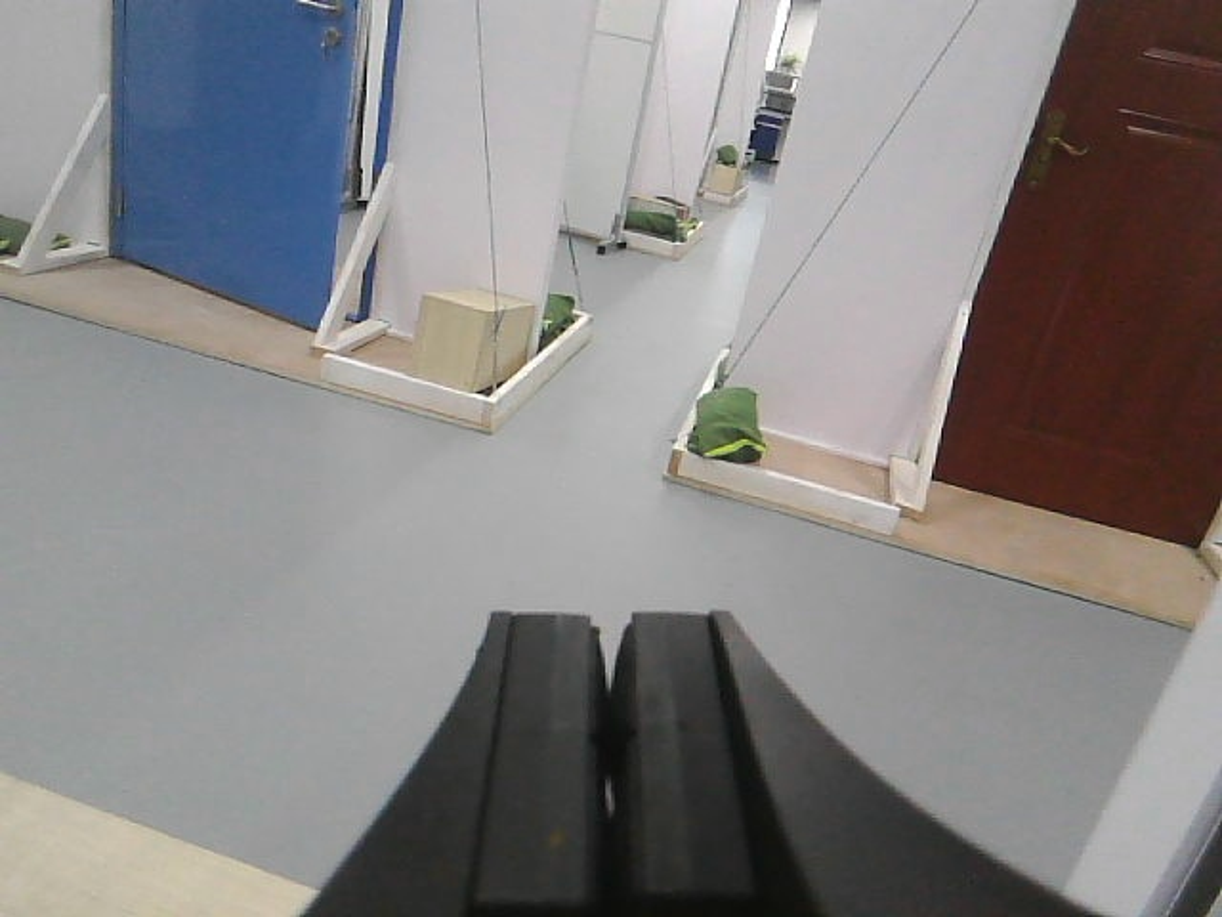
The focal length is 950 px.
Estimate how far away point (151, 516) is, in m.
1.976
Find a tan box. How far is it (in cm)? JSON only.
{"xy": [472, 339], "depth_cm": 269.5}
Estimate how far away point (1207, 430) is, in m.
2.808
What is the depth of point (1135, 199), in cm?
265.1
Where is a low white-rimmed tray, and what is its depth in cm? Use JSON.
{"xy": [430, 392], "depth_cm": 272.4}
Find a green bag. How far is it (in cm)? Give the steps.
Position in the image: (726, 423)
Opposite edges: (696, 418), (758, 428)
Span in the image = sqrt((758 - 696)^2 + (428 - 418)^2) = 63 px
Actual span ≈ 17.8 cm
Distance = focal length * actual span / span in the image = 950 * 17.8 / 63 = 268.4 cm
